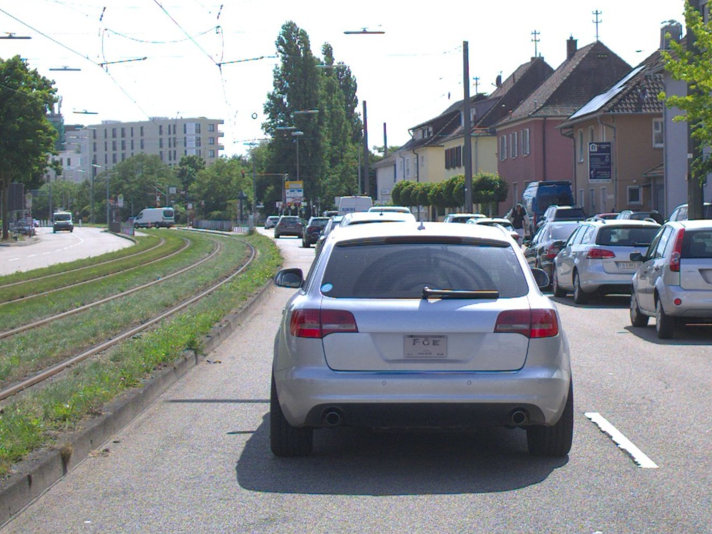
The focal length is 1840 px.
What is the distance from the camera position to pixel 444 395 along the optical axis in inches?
398

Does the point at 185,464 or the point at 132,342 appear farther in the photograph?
the point at 132,342

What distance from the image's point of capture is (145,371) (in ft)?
50.0

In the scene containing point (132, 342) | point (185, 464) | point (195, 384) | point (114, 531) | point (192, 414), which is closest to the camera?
point (114, 531)

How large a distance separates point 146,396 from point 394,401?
438 cm

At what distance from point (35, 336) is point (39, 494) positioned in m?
11.4

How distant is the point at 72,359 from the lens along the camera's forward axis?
58.5 ft

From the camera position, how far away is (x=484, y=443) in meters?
10.5

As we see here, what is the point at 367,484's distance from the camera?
1053cm

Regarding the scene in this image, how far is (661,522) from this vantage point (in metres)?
9.21

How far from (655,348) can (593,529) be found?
12310mm

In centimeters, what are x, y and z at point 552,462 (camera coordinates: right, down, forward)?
(117, 115, 1095)

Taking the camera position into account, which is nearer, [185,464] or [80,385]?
[185,464]

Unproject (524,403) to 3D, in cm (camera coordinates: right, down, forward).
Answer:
(93, 75, 1016)

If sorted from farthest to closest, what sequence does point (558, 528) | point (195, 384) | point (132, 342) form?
point (132, 342), point (195, 384), point (558, 528)

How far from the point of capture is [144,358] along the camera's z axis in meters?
17.0

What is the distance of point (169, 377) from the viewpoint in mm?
15668

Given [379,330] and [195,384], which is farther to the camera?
[195,384]

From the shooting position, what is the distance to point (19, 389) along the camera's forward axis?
1487 cm

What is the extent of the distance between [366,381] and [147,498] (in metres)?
1.35

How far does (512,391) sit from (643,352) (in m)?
10.4

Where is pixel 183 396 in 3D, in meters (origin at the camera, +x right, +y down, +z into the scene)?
(-1.45, 1.08, 15.53)

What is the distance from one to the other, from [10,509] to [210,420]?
188 inches
